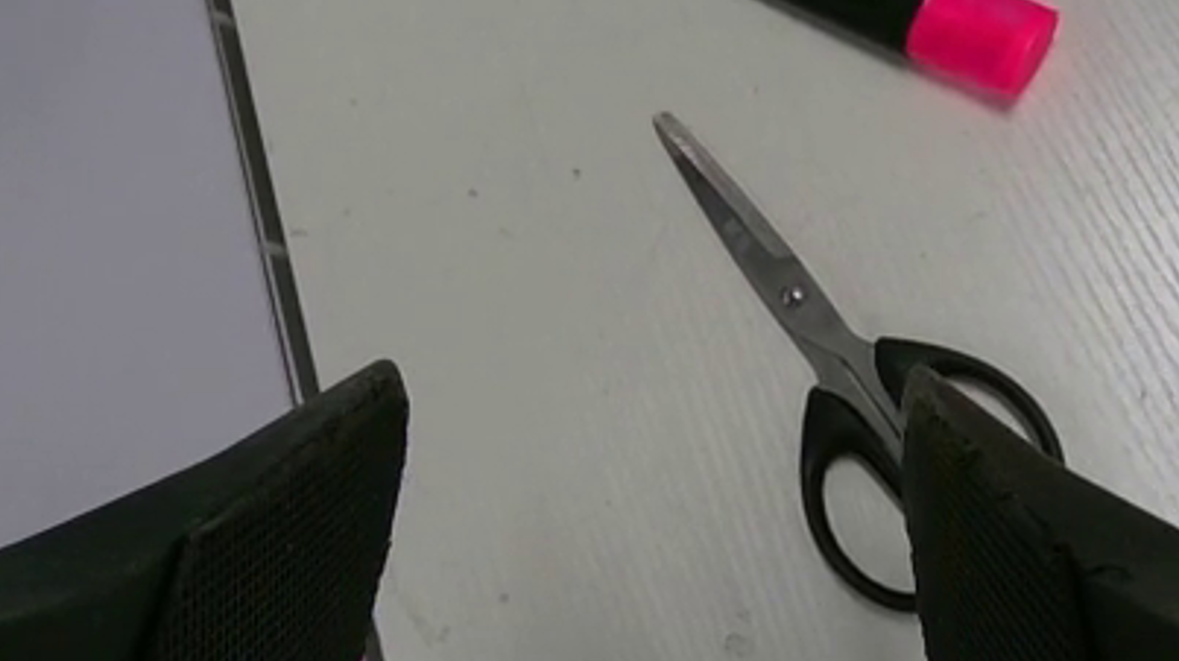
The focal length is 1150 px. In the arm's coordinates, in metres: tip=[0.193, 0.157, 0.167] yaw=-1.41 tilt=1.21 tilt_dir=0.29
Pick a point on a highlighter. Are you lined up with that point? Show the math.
Highlighter: at (966, 30)
Where the gripper would land, going straight down: (860, 513)
Gap right in the picture ≈ 0.035 m
Gap up in the picture ≈ 0.122 m
Picture right, in the arm's axes = (cos(yaw), sin(yaw)) = (cos(-1.41), sin(-1.41)) = (0.160, -0.987)
Picture up, in the arm's axes = (-sin(yaw), cos(yaw)) = (0.987, 0.160)
Move = gap right × picture right + gap up × picture up = 0.035 × (0.160, -0.987) + 0.122 × (0.987, 0.160) = (0.126, -0.015) m
Target = tip + move = (0.193, 0.157) + (0.126, -0.015) = (0.319, 0.142) m
Distance to move = √(0.126² + (-0.015)²) = 0.127 m
Lined up (within 0.02 m)? 0.127 ≥ 0.02, so no
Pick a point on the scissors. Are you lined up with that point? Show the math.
Scissors: at (855, 410)
Where the gripper would land, going straight down: (860, 513)
Gap right in the picture ≈ 0.000 m
Gap up in the picture ≈ 0.025 m
Picture right, in the arm's axes = (cos(yaw), sin(yaw)) = (cos(-1.41), sin(-1.41)) = (0.160, -0.987)
Picture up, in the arm's axes = (-sin(yaw), cos(yaw)) = (0.987, 0.160)
Move = gap right × picture right + gap up × picture up = 0.000 × (0.160, -0.987) + 0.025 × (0.987, 0.160) = (0.025, 0.004) m
Target = tip + move = (0.193, 0.157) + (0.025, 0.004) = (0.218, 0.161) m
Distance to move = √(0.025² + 0.004²) = 0.025 m
Lined up (within 0.02 m)? 0.025 ≥ 0.02, so no
